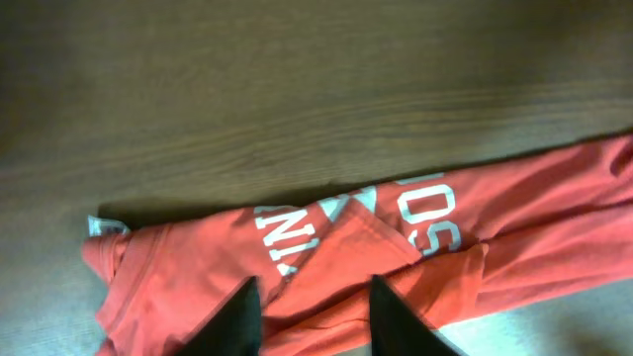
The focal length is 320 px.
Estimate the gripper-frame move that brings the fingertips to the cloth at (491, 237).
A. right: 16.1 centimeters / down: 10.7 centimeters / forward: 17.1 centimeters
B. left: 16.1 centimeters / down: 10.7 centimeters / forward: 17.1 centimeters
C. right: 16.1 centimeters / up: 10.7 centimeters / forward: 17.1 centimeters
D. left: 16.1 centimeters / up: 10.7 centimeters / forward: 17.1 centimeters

A

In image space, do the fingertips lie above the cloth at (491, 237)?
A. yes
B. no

B

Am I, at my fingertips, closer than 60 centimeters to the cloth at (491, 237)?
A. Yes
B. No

A

